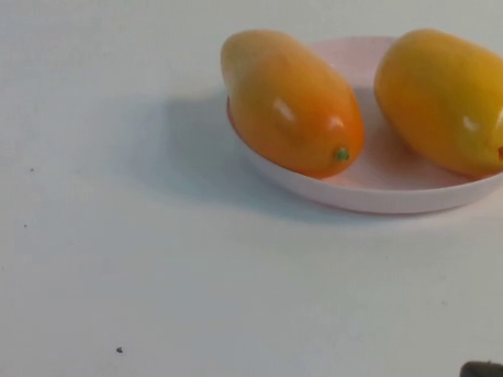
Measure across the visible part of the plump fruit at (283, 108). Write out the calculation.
True size ≈ 6.1 cm
Opposite edges: (252, 147), (322, 60)
Size in pixels = √((322 − 252)² + (147 − 60)²) = 112 px
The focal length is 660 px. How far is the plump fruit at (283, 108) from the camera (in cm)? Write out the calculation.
Depth = focal length × true size ÷ size in pixels = 660 × 6.1 ÷ 112 = 35.9 cm
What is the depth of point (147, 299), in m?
0.305
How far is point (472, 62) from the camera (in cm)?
34.9
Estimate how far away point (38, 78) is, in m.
0.471
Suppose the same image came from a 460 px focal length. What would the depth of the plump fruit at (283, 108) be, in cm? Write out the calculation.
Depth = focal length × true size ÷ size in pixels = 460 × 6.1 ÷ 112 = 25.1 cm
